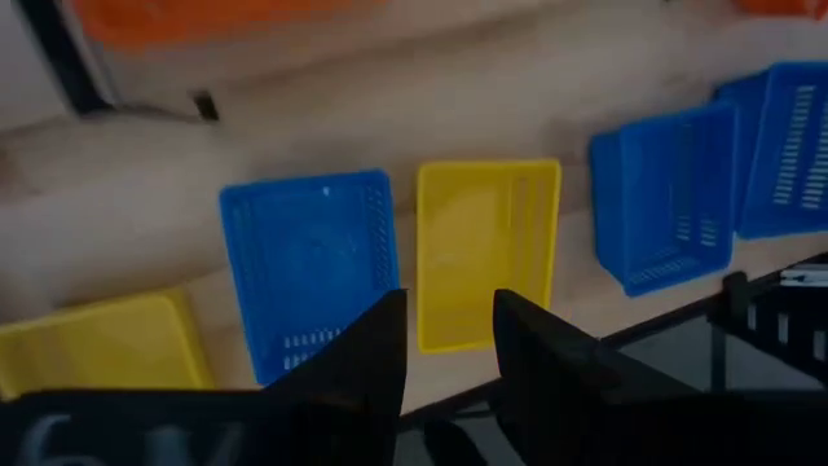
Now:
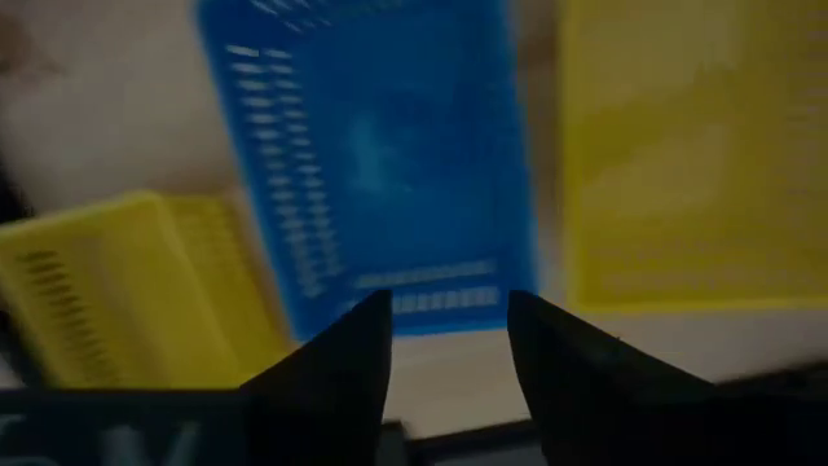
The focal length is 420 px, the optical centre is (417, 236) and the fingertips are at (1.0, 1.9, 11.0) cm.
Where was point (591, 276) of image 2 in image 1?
[429, 335]
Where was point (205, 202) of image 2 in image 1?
[177, 296]
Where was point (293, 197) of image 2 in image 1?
[255, 289]
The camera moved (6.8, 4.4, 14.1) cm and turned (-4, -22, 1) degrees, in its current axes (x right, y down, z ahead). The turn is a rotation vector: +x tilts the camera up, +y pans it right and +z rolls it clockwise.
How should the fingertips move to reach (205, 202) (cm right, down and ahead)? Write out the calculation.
In image 1: (177, 296)
Lens distortion: small
Without the rotation = (177, 296) rotated by (4, 22, -1) degrees = (361, 263)
Parallax in x = 361 − 205 = 156 px
Pixels from centre = 361 − 417 = -56 px
Depth = (focal length × move right − pixels from centre × move ahead) / parallax = (420 × 6.8 − (-56) × 14.1) / 156 = (2856 − (-789.6)) / 156 = 3645.6 / 156 = 23.4 cm
Right of the camera = (x − centre x) × depth / focal length = (205 − 417) × 23.4 / 420 = -11.8 cm
Down from the camera = (y − centre y) × depth / focal length = (202 − 236) × 23.4 / 420 = -1.9 cm
Offset = (right, down, depth) − fingertips = (-11.8, -1.9, 23.4) − (1.0, 1.9, 11.0) = (-12.8, -3.8, 12.4) cm
Is that point where the fingertips would close? no
